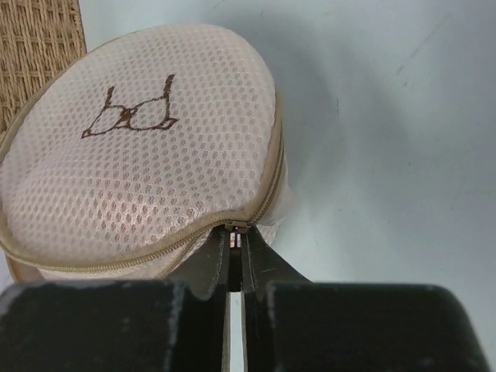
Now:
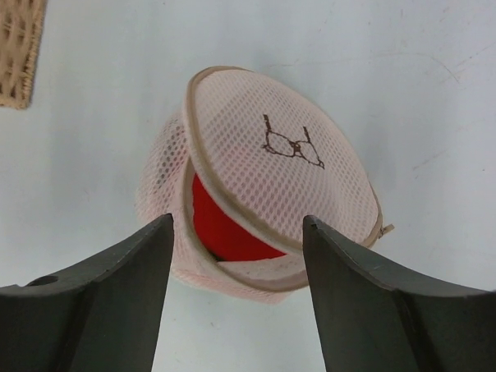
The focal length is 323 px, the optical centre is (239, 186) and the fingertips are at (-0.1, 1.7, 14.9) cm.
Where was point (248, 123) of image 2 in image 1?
[86, 110]
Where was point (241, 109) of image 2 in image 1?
[88, 97]
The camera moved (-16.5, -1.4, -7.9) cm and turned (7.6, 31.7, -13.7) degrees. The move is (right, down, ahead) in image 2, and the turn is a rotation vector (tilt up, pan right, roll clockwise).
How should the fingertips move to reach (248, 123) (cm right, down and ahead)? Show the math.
In image 1: (86, 110)
Lens distortion: small
With the camera's turn undone = (86, 110) rotated by (-7.6, -31.7, 13.7) degrees = (-199, 42)
Parallax in x = -199 − 248 = -447 px
Pixels from centre = -199 − 239 = -438 px
Depth = (focal length × move right − pixels from centre × move ahead) / parallax = (323 × (-16.5) − (-438) × (-7.9)) / (-447) = (-5329.5 − 3460.2) / (-447) = -8789.7 / (-447) = 19.7 cm
Right of the camera = (x − centre x) × depth / focal length = (248 − 239) × 19.7 / 323 = 0.5 cm
Down from the camera = (y − centre y) × depth / focal length = (123 − 186) × 19.7 / 323 = -3.8 cm
From the fingertips = (right, down, depth) − fingertips = (0.5, -3.8, 19.7) − (-0.1, 1.7, 14.9) = (0.6, -5.5, 4.8) cm
Between the fingers? no
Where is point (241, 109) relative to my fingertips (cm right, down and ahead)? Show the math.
In image 1: (88, 97)
Lens distortion: small
With the camera's turn undone = (88, 97) rotated by (-7.6, -31.7, 13.7) degrees = (-186, 26)
Parallax in x = -186 − 241 = -427 px
Pixels from centre = -186 − 239 = -425 px
Depth = (focal length × move right − pixels from centre × move ahead) / parallax = (323 × (-16.5) − (-425) × (-7.9)) / (-427) = (-5329.5 − 3357.5) / (-427) = -8687 / (-427) = 20.3 cm
Right of the camera = (x − centre x) × depth / focal length = (241 − 239) × 20.3 / 323 = 0.1 cm
Down from the camera = (y − centre y) × depth / focal length = (109 − 186) × 20.3 / 323 = -4.8 cm
From the fingertips = (right, down, depth) − fingertips = (0.1, -4.8, 20.3) − (-0.1, 1.7, 14.9) = (0.2, -6.5, 5.4) cm
Between the fingers? no
